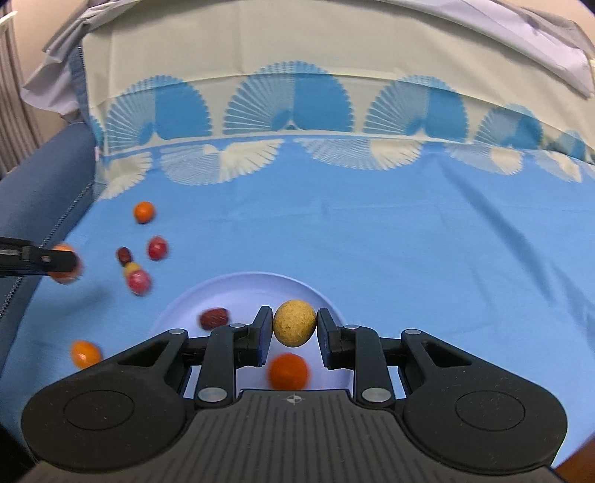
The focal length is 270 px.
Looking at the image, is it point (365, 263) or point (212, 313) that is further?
point (365, 263)

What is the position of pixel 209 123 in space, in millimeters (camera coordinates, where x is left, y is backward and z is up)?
(180, -544, 272)

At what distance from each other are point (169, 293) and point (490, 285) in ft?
1.31

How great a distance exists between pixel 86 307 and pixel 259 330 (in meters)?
0.34

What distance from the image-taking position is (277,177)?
1.578 feet

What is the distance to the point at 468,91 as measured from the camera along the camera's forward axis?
49.0cm

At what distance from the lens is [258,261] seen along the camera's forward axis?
34.7 centimetres

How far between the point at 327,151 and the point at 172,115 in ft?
1.14

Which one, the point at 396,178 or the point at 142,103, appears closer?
the point at 396,178

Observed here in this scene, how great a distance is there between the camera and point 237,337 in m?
0.10

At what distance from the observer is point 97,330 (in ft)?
0.91

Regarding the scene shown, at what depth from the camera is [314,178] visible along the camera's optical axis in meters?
0.47

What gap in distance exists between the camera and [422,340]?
83 mm

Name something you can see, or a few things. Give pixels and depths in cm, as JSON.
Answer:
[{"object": "dark red date", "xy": [215, 318], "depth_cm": 26.8}, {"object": "plate", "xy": [253, 293], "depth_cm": 29.9}, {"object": "tan round fruit", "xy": [294, 322], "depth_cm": 13.2}, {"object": "small orange fruit", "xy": [289, 370], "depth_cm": 21.5}, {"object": "backrest", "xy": [297, 74], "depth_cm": 49.6}]

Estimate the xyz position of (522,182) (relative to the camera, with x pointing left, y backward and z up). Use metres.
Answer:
(-0.493, -0.438, 0.143)

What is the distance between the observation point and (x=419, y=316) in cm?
27.0

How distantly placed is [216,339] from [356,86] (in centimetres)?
58.7

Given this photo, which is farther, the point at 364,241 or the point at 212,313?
the point at 364,241
